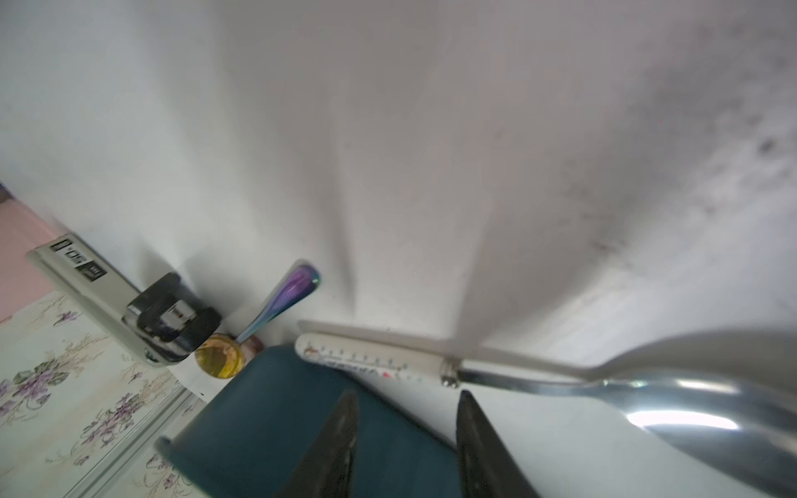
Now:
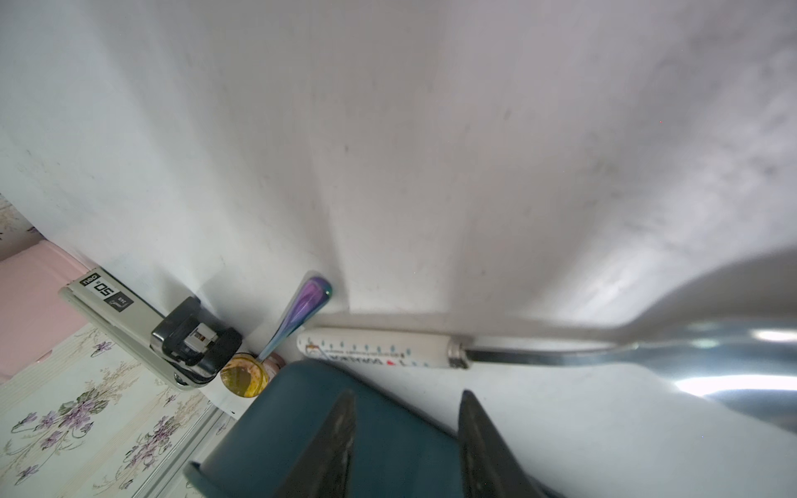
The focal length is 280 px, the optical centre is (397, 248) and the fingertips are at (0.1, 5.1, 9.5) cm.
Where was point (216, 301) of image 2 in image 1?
[197, 279]
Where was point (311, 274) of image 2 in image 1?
[301, 262]
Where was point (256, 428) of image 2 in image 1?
[230, 411]
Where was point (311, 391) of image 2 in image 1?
[295, 379]
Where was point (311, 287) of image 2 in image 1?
[299, 274]
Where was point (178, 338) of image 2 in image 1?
[154, 313]
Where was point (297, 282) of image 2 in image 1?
[285, 268]
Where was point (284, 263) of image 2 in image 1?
[273, 249]
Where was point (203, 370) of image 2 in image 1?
[178, 347]
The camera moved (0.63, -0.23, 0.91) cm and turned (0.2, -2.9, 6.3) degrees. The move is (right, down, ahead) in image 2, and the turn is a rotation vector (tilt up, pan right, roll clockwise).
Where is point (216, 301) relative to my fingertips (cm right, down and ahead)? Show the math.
Same point in image 1: (197, 279)
Lens distortion: small
With the camera's turn undone = (197, 279) rotated by (-0.2, 2.9, -6.3) degrees = (222, 299)
Shift in x = 222 - 216 = 6 px, too small to triangulate
Depth by eye: about 16.9 cm
Right of the camera: about -11.0 cm
Down from the camera: about 3.0 cm
Offset = (right, down, depth) - fingertips = (-11.0, 3.0, 16.9) - (0.1, 5.1, 9.5) = (-11.1, -2.1, 7.4) cm
If I closed now, would that point be between the fingertips? no
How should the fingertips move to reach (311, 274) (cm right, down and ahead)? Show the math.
Same point in image 1: (301, 262)
Lens distortion: small
With the camera's turn undone = (301, 262) rotated by (-0.2, 2.9, -6.3) degrees = (319, 272)
Shift in x = 319 - 311 = 8 px, too small to triangulate
Depth by eye: about 10.5 cm
Right of the camera = (x - centre x) * depth / focal length = (311 - 397) * 10.5 / 280 = -3.2 cm
Down from the camera = (y - centre y) * depth / focal length = (274 - 248) * 10.5 / 280 = 1.0 cm
Offset = (right, down, depth) - fingertips = (-3.2, 1.0, 10.5) - (0.1, 5.1, 9.5) = (-3.3, -4.1, 1.0) cm
If I closed now, would that point be between the fingertips? no
